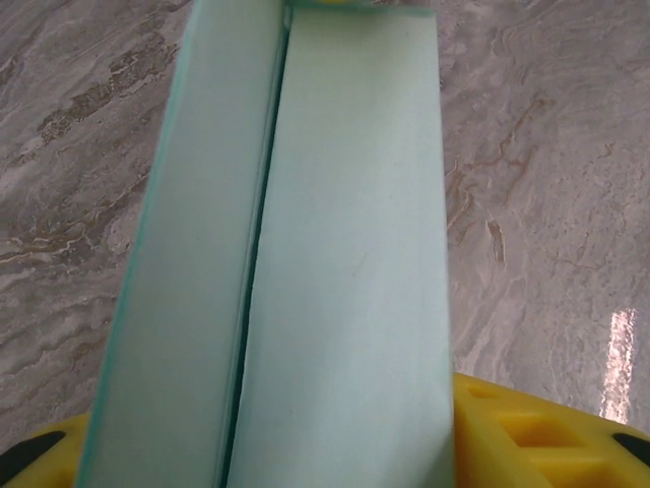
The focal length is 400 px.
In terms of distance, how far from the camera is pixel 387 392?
0.066m

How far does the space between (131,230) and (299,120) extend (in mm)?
193

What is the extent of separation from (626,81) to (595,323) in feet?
0.539

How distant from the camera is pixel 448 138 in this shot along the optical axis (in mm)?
242

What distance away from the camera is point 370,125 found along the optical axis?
8.2 cm

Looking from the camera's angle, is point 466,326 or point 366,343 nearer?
point 366,343

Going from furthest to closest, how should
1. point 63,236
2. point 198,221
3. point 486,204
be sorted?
point 63,236, point 486,204, point 198,221

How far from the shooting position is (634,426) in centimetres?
16.7

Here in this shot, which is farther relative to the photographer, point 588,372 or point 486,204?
point 486,204

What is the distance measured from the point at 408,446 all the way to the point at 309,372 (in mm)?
20

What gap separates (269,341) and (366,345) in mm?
16

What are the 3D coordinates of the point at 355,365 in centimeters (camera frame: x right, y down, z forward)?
(0.4, 2.0, 6.7)

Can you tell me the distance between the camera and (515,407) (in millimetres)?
71

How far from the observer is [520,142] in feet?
0.773

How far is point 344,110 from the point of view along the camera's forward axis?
8.3cm

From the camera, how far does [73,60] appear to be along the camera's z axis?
31.5 centimetres

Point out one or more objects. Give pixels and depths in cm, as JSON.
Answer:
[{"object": "box", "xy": [345, 255], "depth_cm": 7.3}]

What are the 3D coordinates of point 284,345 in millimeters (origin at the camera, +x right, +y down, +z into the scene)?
(-8, 17, 67)
